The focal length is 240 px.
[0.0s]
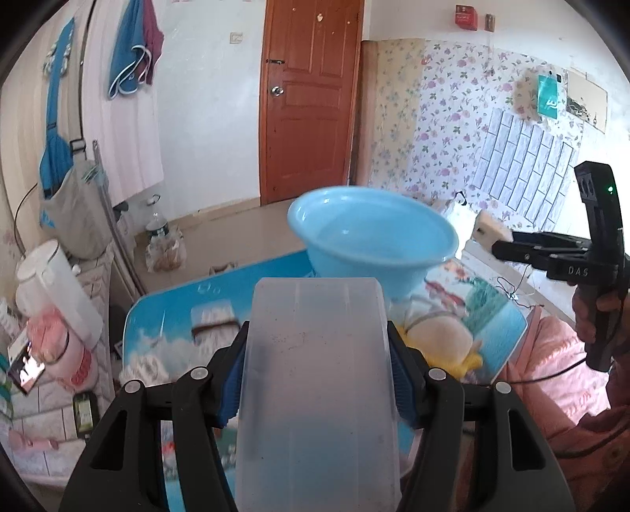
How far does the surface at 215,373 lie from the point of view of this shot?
3 inches.
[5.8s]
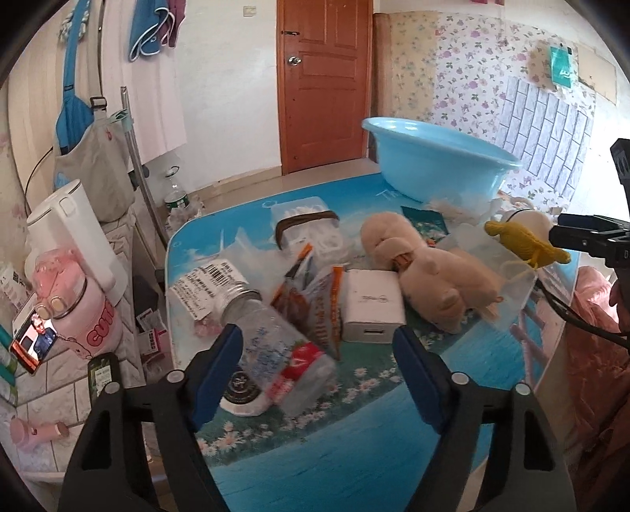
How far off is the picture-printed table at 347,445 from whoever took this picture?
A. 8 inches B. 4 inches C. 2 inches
B.
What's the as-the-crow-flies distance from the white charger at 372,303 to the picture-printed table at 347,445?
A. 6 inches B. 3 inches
B.
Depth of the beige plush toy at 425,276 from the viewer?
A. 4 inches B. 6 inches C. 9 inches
B.
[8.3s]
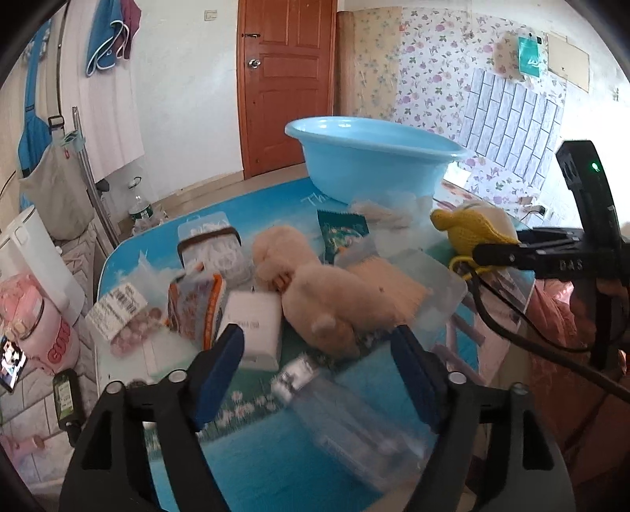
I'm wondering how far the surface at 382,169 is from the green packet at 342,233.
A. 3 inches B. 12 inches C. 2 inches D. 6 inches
A.
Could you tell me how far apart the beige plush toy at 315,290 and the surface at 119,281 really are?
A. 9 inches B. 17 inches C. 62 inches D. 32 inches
A.
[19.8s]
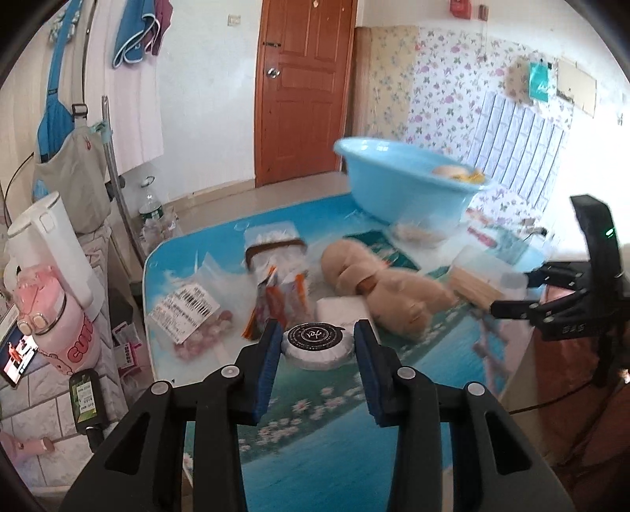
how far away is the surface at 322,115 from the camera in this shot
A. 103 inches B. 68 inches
B.
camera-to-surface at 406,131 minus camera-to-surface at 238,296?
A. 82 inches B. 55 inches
B.
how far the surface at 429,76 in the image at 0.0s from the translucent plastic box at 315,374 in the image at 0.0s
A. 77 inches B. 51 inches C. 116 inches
A.
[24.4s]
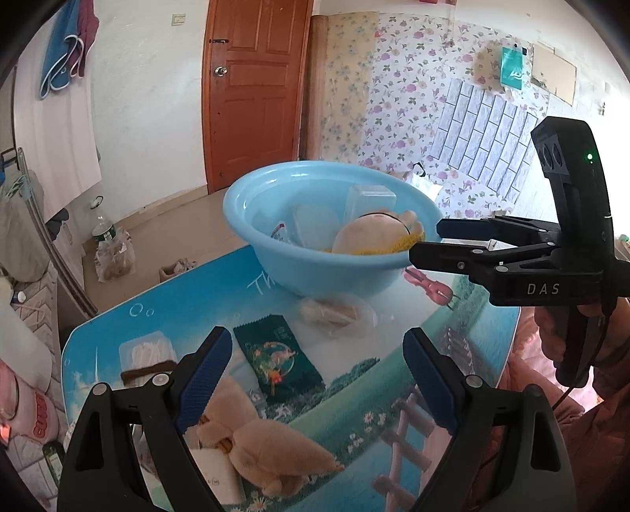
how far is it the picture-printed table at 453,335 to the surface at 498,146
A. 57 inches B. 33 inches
A.
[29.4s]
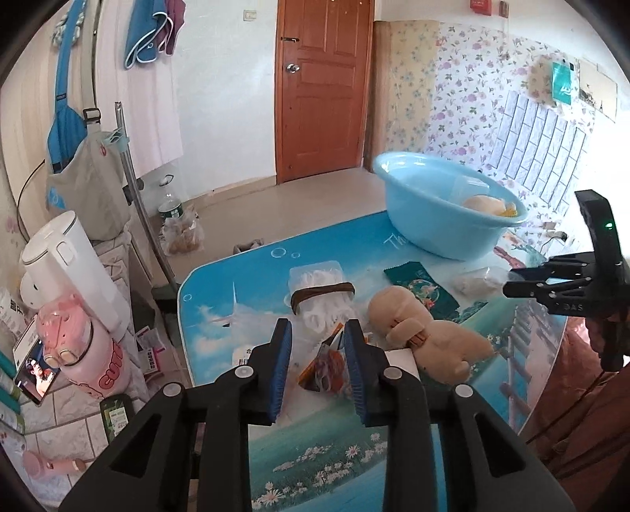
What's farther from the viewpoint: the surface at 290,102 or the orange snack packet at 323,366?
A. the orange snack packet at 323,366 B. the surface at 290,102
B.
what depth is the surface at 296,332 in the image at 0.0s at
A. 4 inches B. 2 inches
A.
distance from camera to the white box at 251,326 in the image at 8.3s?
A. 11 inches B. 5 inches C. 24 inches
B.
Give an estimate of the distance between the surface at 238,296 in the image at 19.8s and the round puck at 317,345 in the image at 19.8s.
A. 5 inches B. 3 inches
A.
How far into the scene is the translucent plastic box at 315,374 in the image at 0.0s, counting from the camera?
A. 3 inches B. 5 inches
A.
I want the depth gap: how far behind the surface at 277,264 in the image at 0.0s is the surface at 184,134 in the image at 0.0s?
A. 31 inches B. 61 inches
A.
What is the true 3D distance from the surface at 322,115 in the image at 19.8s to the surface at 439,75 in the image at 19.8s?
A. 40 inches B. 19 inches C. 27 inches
A.
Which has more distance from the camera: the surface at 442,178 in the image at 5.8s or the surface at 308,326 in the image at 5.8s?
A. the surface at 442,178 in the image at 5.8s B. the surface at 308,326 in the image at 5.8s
A.
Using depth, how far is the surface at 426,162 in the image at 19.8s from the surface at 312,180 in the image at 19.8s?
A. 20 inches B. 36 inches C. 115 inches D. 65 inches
D.
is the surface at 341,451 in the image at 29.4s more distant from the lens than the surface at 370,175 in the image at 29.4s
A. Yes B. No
B.
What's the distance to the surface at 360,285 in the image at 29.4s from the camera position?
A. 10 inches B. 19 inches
A.
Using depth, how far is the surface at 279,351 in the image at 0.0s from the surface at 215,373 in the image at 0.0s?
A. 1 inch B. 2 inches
A.
